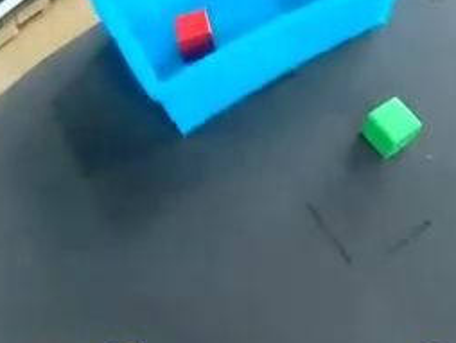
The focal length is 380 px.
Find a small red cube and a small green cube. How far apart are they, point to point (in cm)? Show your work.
Small red cube: pixel (192, 26), depth ~ 27.5 cm
Small green cube: pixel (392, 128), depth ~ 25.5 cm
Gap across the image ~ 17.7 cm
Depth gap = 27.5 - 25.5 = 2.0 cm
Distance = sqrt(gap across the image**2 + depth gap**2) = sqrt(17.7**2 + 2.0**2) = 17.8 cm
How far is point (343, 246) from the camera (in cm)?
26.5
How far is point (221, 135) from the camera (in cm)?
28.8
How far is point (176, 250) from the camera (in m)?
0.267
